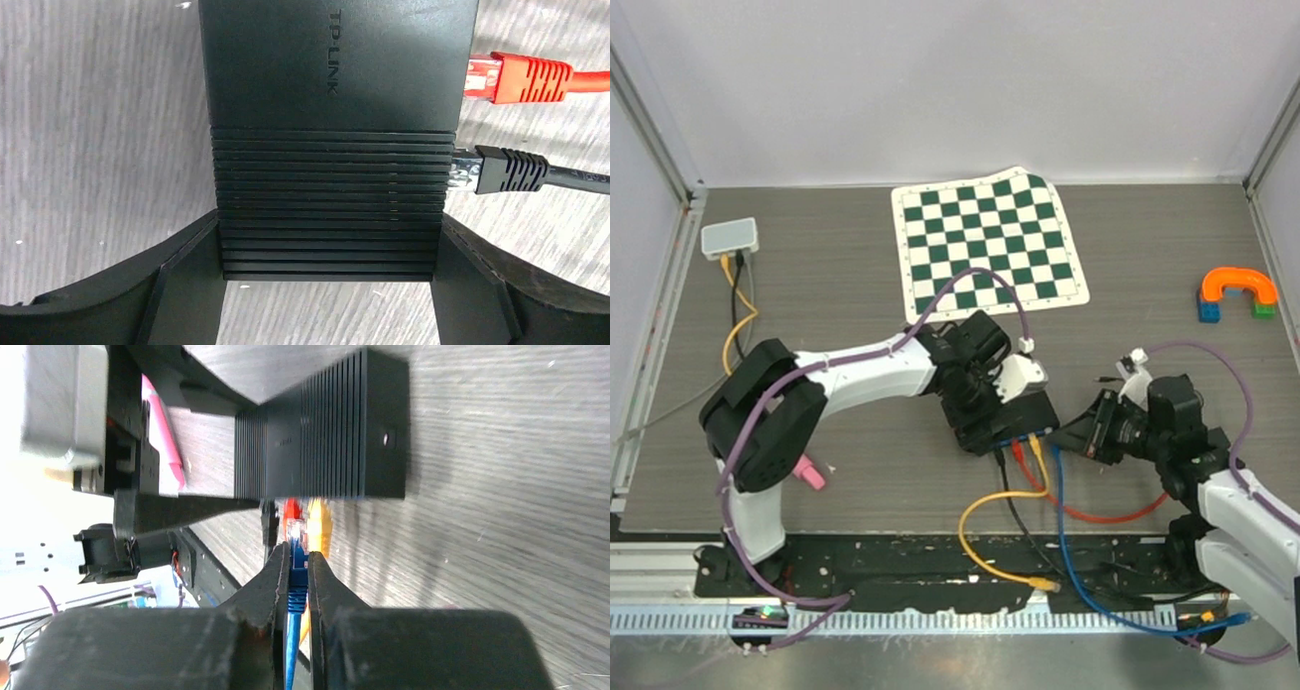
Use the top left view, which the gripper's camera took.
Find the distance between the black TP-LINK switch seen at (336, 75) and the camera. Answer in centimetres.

Roughly 10.4 centimetres.

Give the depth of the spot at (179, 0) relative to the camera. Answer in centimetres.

Estimated at 12.1 centimetres.

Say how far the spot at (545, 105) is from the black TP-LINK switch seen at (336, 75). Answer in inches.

Roughly 3.5 inches in a straight line.

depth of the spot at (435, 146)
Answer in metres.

Maybe 0.112 metres.

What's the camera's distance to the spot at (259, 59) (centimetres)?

10.2 centimetres.

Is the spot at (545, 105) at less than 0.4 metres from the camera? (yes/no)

yes

